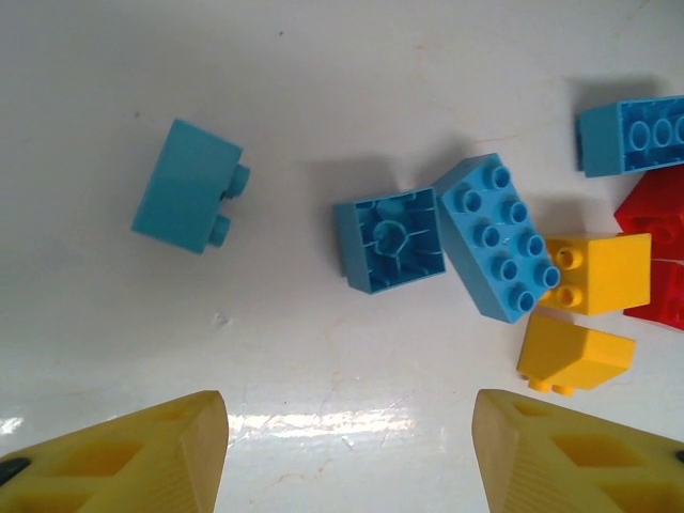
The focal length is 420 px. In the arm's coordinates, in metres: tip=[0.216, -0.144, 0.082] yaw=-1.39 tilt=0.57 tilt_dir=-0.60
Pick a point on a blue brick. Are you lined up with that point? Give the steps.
Blue brick: at (390, 246)
Spot straight below the gripper: (275, 343)
Gap right in the picture ~ 0.040 m
Gap up in the picture ~ 0.034 m
Picture right, in the arm's axes = (cos(yaw), sin(yaw)) = (cos(-1.39), sin(-1.39)) = (0.180, -0.984)
Picture up, in the arm's axes = (-sin(yaw), cos(yaw)) = (0.984, 0.180)
Move = gap right * picture right + gap up * picture up = 0.040 * (0.180, -0.984) + 0.034 * (0.984, 0.180) = (0.041, -0.033) m
New position = tip + move = (0.216, -0.144) + (0.041, -0.033) = (0.257, -0.177) m
Distance to move = sqrt(0.041**2 + (-0.033)**2) = 0.053 m
Lined up (within 0.02 m)? 0.053 >= 0.02, so no
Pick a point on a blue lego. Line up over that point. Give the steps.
Blue lego: at (198, 171)
Spot straight below the gripper: (275, 343)
Gap right in the picture ~ -0.027 m
Gap up in the picture ~ 0.057 m
Picture right, in the arm's axes = (cos(yaw), sin(yaw)) = (cos(-1.39), sin(-1.39)) = (0.180, -0.984)
Picture up, in the arm's axes = (-sin(yaw), cos(yaw)) = (0.984, 0.180)
Move = gap right * picture right + gap up * picture up = -0.027 * (0.180, -0.984) + 0.057 * (0.984, 0.180) = (0.051, 0.037) m
New position = tip + move = (0.216, -0.144) + (0.051, 0.037) = (0.267, -0.107) m
Distance to move = sqrt(0.051**2 + 0.037**2) = 0.063 m
Lined up before moving (within 0.02 m)? 0.063 >= 0.02, so no
